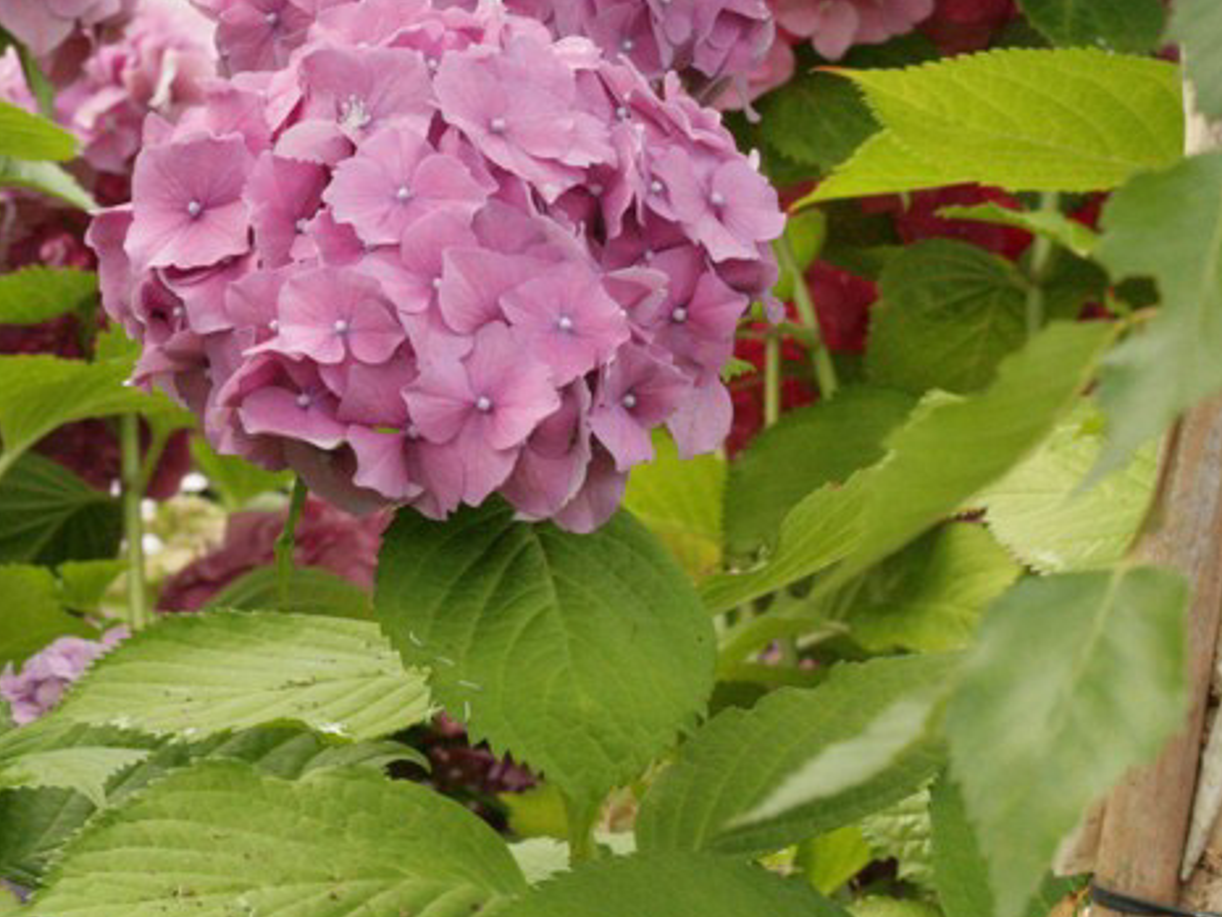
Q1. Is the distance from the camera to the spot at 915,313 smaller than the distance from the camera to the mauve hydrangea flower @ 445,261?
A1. no

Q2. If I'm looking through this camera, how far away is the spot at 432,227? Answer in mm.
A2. 1297 millimetres

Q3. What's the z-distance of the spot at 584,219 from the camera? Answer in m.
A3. 1.321 metres

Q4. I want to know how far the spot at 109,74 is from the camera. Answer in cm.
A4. 173.5 centimetres

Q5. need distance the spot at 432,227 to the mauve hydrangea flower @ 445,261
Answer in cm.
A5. 1.0 centimetres

